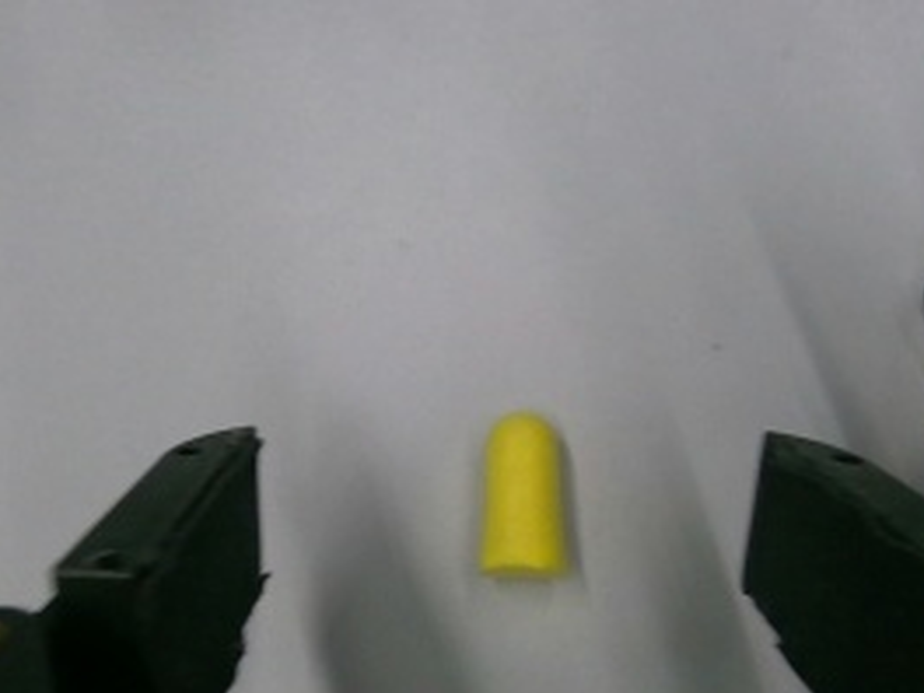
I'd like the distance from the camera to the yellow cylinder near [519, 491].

In camera coordinates, the yellow cylinder near [519, 491] has a depth of 10.9cm.

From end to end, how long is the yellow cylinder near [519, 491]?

From one end to the other, the yellow cylinder near [519, 491] is roughly 2.4cm.

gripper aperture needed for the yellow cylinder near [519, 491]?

In reality, the yellow cylinder near [519, 491] is 1.1cm wide.

